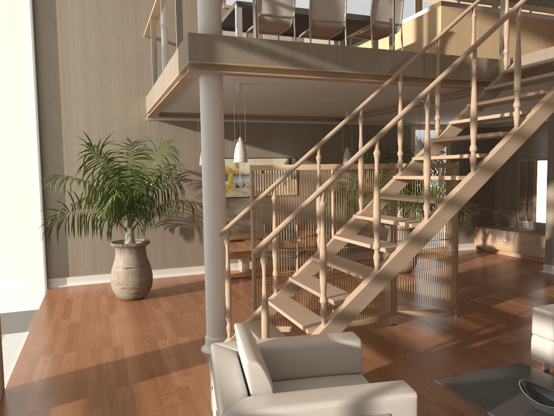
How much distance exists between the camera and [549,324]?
3.35 m

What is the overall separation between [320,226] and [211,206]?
0.96 meters

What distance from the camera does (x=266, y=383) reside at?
7.20 ft

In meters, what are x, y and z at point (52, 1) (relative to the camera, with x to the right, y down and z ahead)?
(-3.08, -2.82, 6.56)

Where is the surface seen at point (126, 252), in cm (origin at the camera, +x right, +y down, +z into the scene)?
(-185, 54, 590)

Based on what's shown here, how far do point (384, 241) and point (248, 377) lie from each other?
1.95 meters

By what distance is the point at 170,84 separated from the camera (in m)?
4.79

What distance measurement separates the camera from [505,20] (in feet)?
11.9

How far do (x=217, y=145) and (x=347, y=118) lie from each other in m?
1.17

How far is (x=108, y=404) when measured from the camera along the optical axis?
3303mm

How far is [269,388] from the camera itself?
220 centimetres

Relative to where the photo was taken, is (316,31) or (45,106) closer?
(316,31)

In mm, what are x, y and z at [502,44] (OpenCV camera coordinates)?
(2346, -1698, 4994)

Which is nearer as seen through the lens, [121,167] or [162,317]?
[162,317]

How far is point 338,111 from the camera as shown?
7.29 meters

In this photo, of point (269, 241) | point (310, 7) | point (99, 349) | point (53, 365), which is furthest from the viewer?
point (310, 7)

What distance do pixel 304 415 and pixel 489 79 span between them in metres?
4.16

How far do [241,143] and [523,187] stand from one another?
630 centimetres

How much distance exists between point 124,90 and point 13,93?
2.43 meters

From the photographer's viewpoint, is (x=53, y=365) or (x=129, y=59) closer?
(x=53, y=365)

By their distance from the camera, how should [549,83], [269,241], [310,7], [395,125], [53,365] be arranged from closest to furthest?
[269,241] → [53,365] → [549,83] → [310,7] → [395,125]

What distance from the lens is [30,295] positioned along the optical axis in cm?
514

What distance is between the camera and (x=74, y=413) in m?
3.20
